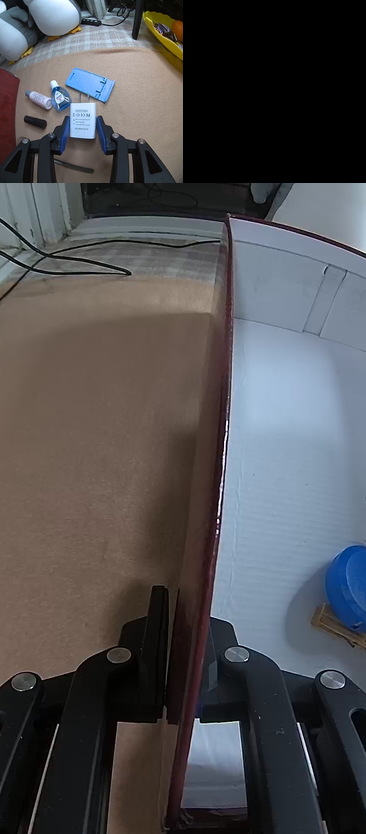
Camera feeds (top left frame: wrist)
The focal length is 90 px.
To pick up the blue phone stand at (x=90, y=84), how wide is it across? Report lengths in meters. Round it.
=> Roughly 0.04 m.
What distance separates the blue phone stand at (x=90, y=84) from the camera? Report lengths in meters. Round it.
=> Roughly 0.14 m.
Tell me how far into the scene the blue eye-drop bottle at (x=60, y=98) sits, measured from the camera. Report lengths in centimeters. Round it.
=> Roughly 13 cm.
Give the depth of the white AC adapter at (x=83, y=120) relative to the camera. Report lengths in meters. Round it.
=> Roughly 0.11 m.
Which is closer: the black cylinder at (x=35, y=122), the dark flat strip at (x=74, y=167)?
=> The dark flat strip.
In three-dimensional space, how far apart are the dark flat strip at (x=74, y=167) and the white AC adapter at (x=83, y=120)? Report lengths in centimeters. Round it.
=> Roughly 9 cm.
